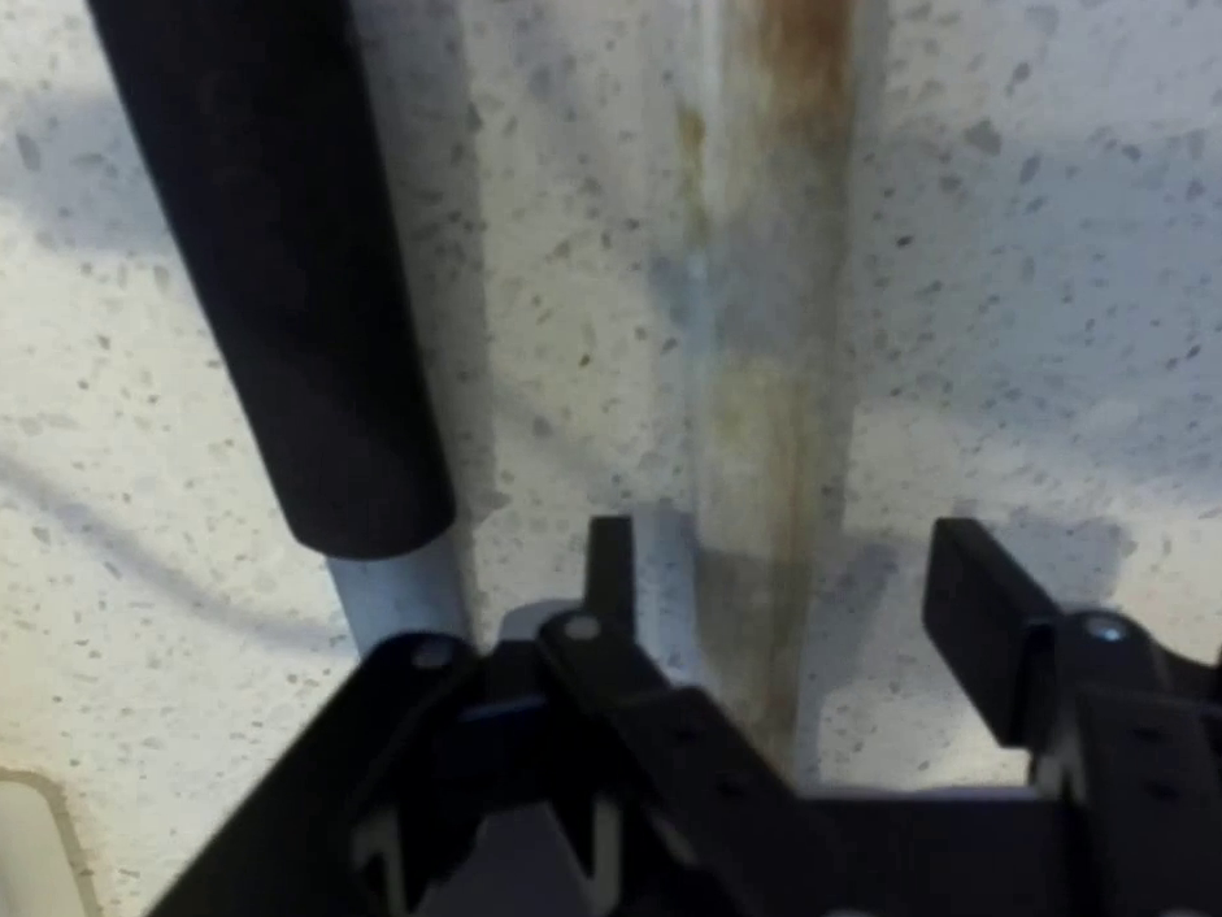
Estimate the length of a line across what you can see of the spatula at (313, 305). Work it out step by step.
Actual size: about 2.6 cm
Endpoints: (216, 339), (401, 276)
Size in the image = sqrt((401 - 216)^2 + (339 - 276)^2) = 195 px
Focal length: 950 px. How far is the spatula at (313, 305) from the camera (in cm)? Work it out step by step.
Distance from the camera = focal length * actual size / size in the image = 950 * 2.6 / 195 = 12.7 cm
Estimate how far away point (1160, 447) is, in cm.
17.7
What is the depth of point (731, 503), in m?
0.16
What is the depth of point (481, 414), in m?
0.16
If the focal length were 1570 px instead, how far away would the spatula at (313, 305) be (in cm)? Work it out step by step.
Distance from the camera = focal length * actual size / size in the image = 1570 * 2.6 / 195 = 20.9 cm
